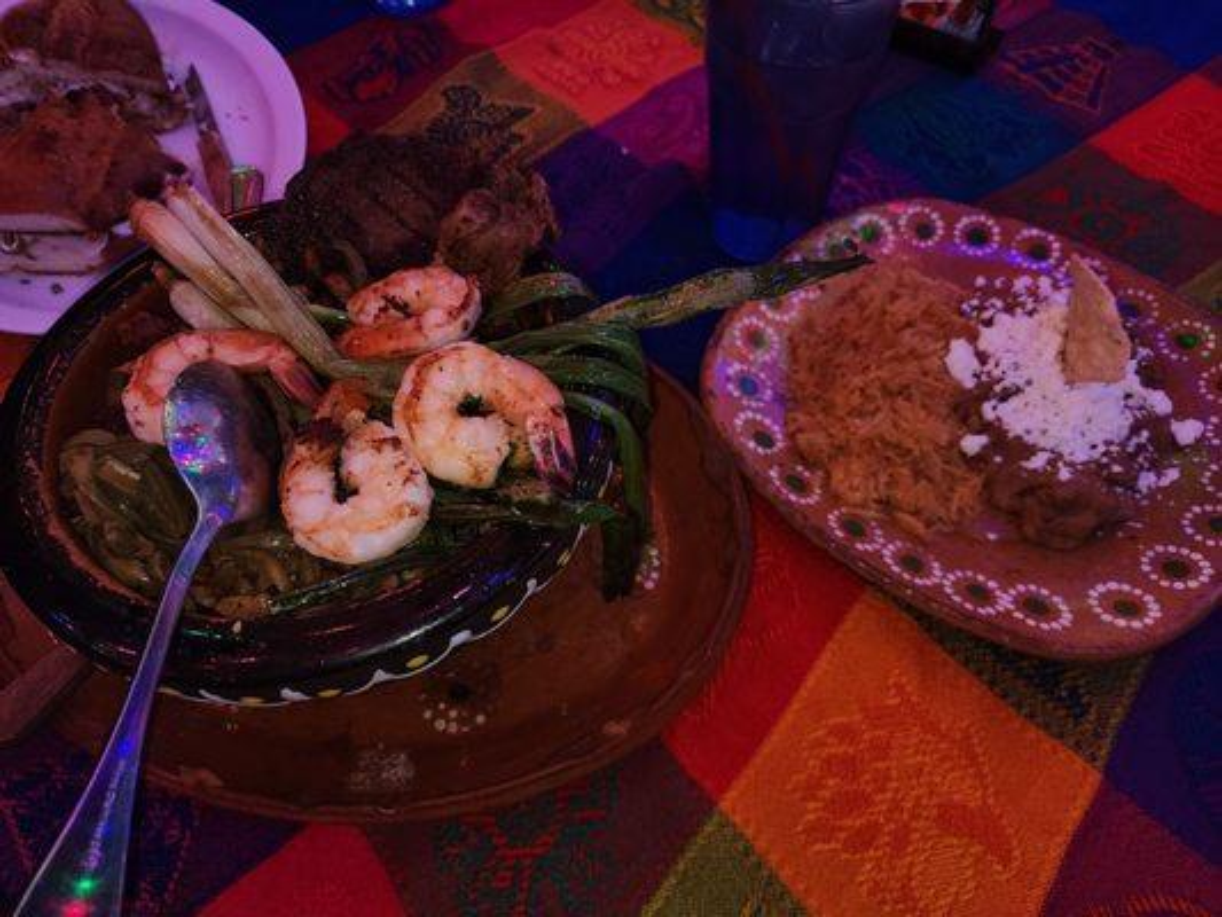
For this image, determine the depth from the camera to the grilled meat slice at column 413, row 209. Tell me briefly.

About 57.2 cm.

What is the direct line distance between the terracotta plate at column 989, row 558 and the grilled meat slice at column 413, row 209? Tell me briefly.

Estimated: 30.3 cm.

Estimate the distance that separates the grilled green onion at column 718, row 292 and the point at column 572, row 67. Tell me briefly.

Roughly 32.9 cm in a straight line.

